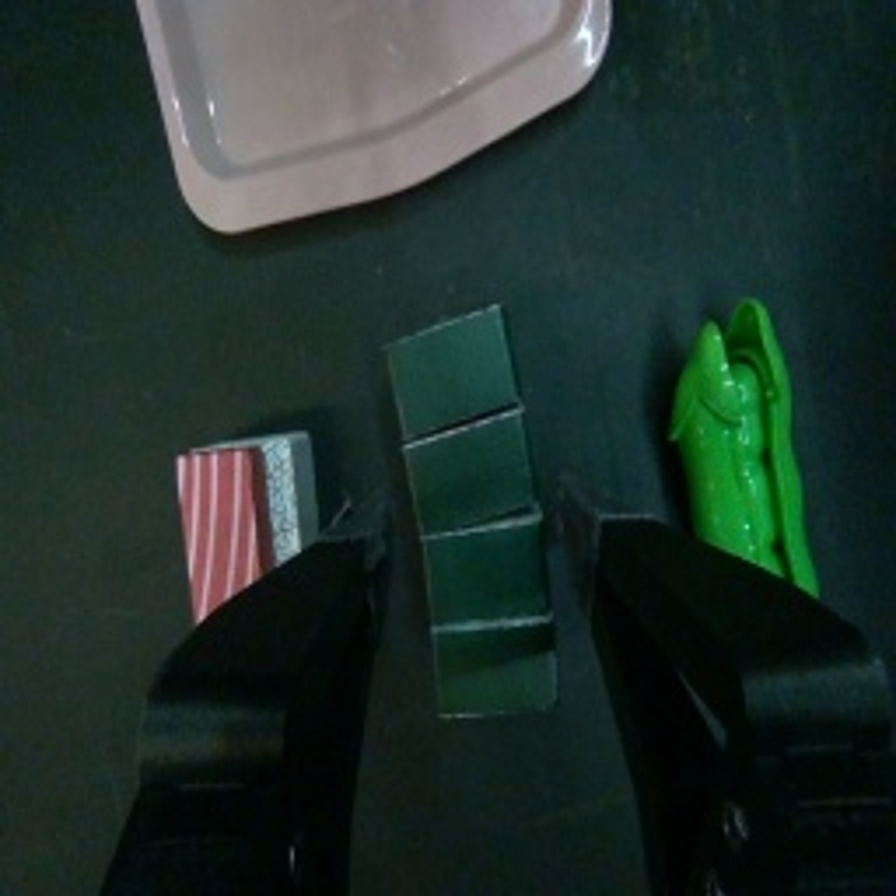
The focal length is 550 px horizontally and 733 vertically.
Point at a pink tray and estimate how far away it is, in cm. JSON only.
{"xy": [355, 110], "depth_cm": 18.3}
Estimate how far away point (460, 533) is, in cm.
16.1
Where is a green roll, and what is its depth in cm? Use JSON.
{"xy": [467, 509], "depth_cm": 16.1}
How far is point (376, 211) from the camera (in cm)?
18.8
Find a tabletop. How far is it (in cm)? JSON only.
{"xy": [106, 390], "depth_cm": 19.9}
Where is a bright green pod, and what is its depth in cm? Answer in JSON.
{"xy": [740, 439], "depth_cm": 16.1}
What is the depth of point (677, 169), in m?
0.179
